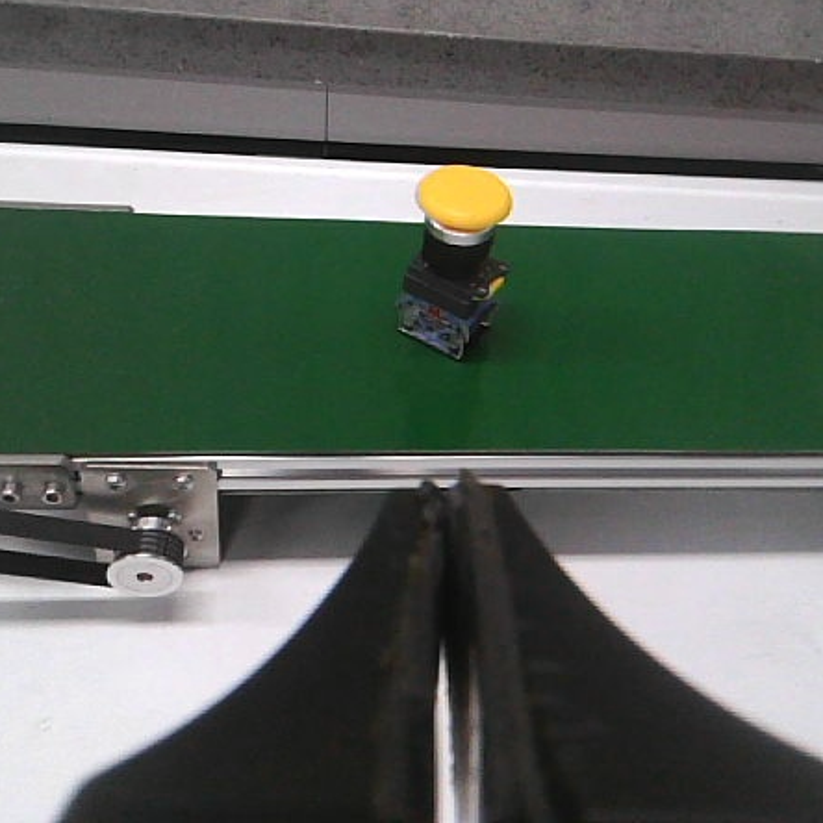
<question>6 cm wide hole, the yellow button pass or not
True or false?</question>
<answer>true</answer>
